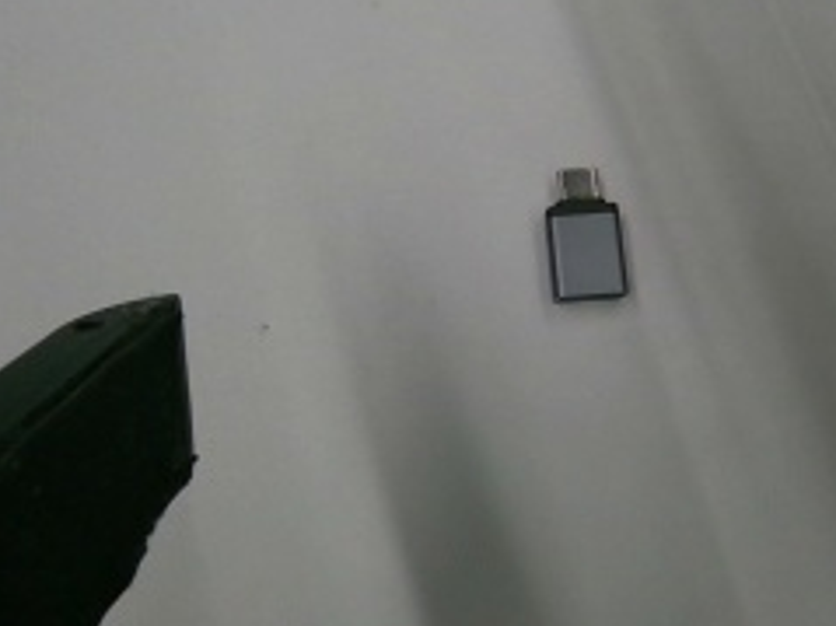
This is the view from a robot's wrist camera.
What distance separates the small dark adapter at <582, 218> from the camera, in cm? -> 15.0 cm
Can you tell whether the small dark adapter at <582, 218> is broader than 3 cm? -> No
